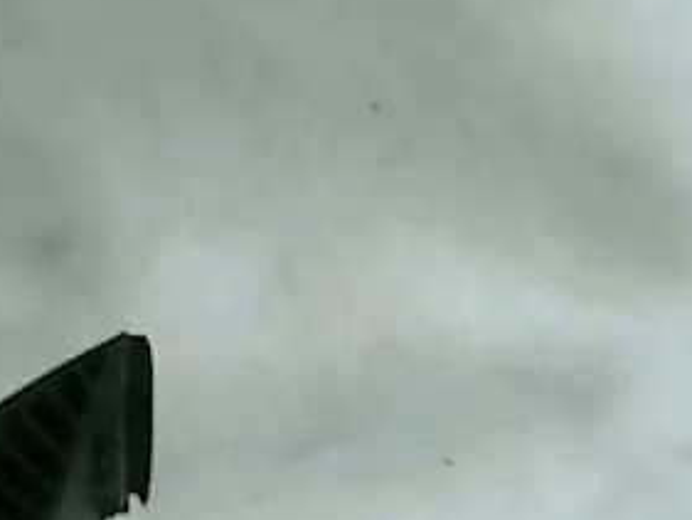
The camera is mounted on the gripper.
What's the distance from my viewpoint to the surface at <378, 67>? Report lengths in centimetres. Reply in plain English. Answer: That's 12.5 centimeters.
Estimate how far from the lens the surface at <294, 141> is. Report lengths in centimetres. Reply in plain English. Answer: That's 12.8 centimeters.
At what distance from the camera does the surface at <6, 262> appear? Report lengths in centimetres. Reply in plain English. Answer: Around 13.2 centimeters.
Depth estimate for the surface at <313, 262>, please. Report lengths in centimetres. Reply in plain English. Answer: Around 13.5 centimeters.
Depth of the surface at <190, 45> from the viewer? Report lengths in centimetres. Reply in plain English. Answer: Maybe 12.2 centimeters.
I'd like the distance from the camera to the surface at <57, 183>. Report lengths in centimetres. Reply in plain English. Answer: 12.8 centimeters.
